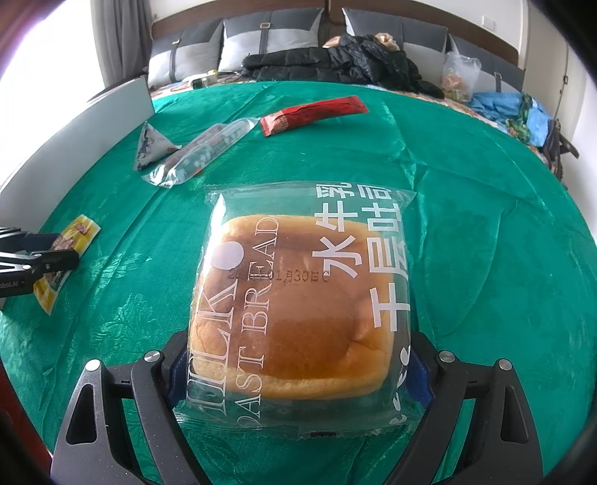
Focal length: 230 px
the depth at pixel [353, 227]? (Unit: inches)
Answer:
4 in.
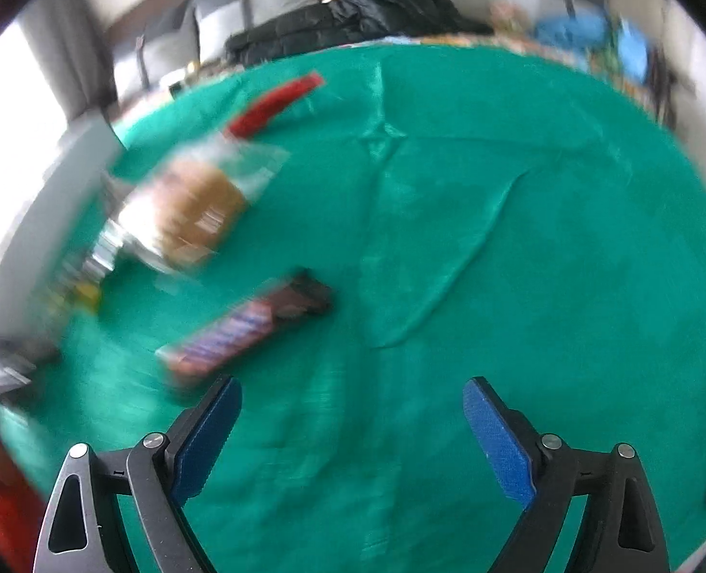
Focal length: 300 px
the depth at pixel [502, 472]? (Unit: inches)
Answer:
3 in.
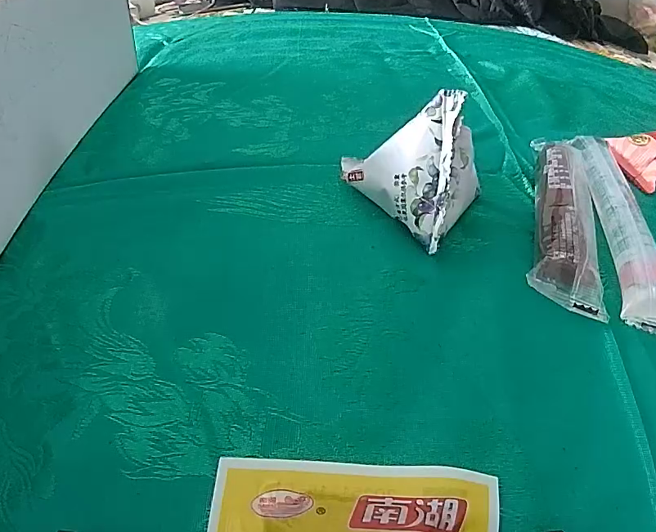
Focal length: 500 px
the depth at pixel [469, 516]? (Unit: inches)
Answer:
4 in.
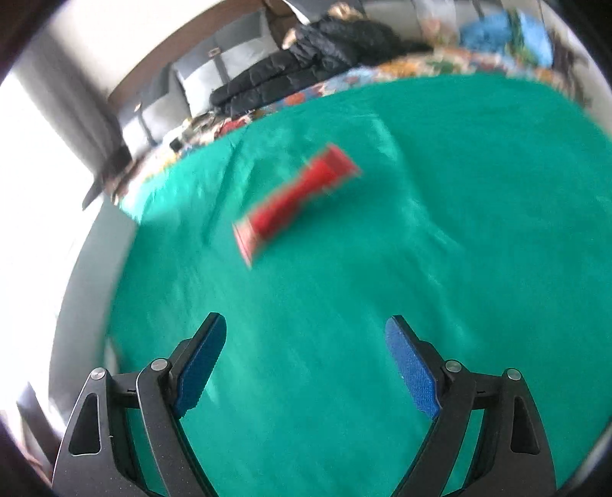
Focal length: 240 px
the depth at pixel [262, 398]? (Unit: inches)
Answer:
6 in.
